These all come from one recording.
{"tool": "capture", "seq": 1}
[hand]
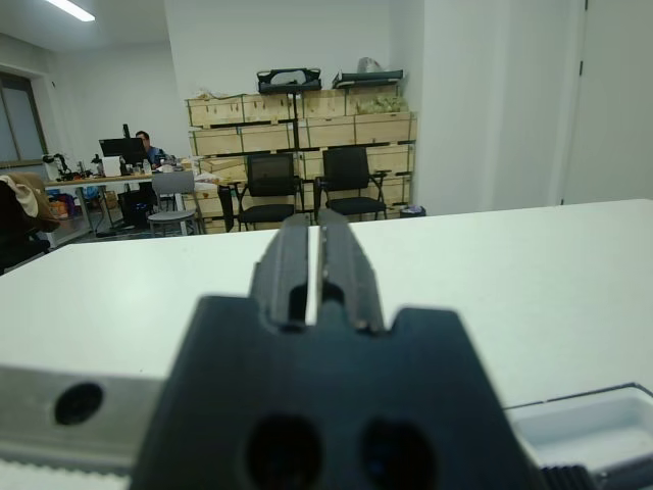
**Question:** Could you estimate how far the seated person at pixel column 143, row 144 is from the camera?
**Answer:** The depth is 10.2 feet.

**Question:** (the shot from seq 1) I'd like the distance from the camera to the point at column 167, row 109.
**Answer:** I'd say 13.0 feet.

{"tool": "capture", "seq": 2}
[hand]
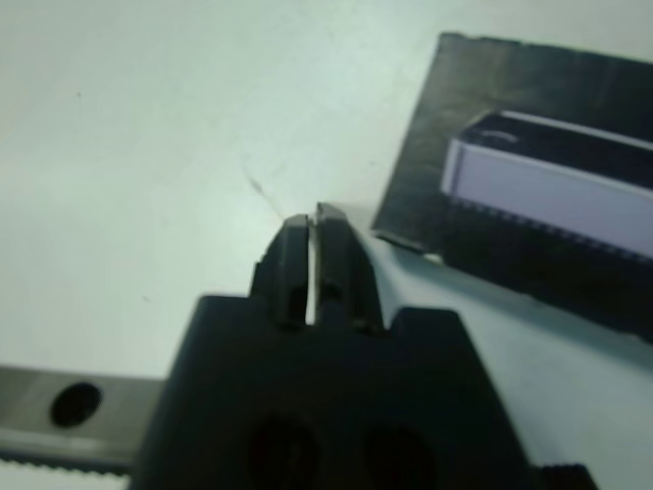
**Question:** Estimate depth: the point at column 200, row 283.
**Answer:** Estimated at 0.4 feet.

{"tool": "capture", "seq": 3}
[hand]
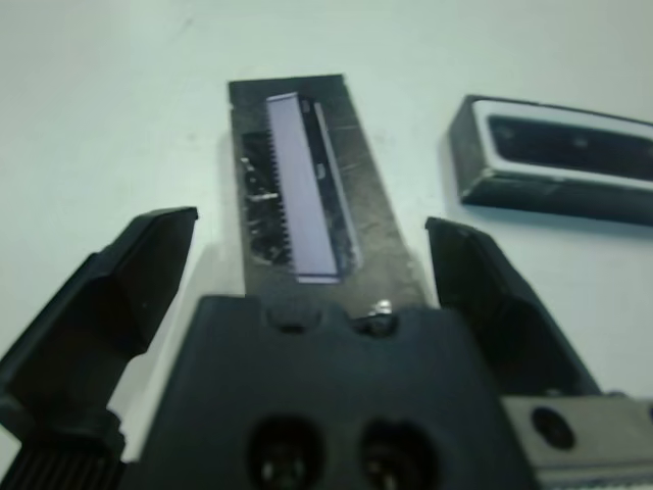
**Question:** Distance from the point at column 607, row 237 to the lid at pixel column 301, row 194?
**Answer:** About 0.5 feet apart.

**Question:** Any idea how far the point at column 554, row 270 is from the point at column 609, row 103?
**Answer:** 0.5 feet or so.

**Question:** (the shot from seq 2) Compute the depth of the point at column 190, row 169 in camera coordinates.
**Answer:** Somewhere near 0.4 feet.

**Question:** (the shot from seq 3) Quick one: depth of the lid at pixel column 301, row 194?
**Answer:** Roughly 0.4 feet.

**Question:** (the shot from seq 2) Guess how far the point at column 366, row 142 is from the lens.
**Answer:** The point at column 366, row 142 sits about 0.3 feet away.

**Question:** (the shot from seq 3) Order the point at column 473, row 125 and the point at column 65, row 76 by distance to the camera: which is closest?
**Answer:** The point at column 473, row 125, it seems.

